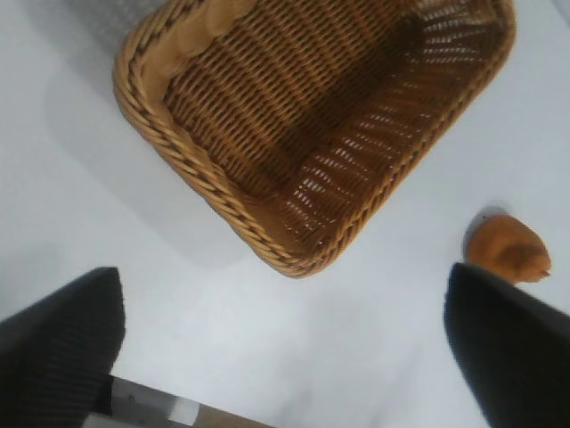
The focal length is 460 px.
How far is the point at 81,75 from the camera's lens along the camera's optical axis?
31.5 cm

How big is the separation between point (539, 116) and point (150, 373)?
49.4 cm

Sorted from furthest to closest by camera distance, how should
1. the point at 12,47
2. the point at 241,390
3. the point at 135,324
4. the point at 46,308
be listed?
the point at 241,390 → the point at 135,324 → the point at 12,47 → the point at 46,308

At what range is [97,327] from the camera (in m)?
0.108

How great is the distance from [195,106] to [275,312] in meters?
0.198

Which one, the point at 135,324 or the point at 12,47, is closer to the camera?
the point at 12,47

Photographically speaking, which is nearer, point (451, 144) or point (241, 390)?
point (241, 390)

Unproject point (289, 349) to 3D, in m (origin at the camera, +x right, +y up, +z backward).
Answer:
(-0.001, -0.140, -0.437)

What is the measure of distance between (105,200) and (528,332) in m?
0.305

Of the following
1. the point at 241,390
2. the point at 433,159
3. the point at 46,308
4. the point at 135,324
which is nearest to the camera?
the point at 46,308

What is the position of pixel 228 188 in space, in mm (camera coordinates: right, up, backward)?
(-38, 8, -278)

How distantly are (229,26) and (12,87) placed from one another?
15.0 cm

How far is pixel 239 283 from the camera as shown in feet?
1.300

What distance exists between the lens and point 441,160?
482 millimetres

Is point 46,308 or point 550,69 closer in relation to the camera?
point 46,308

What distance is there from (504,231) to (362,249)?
178 mm

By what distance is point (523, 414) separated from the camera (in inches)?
3.56

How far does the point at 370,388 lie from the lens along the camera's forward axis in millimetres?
496

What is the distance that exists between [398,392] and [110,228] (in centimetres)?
36.5

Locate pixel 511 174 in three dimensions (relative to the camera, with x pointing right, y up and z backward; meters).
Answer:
(0.256, 0.032, -0.536)

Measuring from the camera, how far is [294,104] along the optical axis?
376 millimetres

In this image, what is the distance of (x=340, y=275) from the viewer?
1.470 feet

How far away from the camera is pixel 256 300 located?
40.8cm
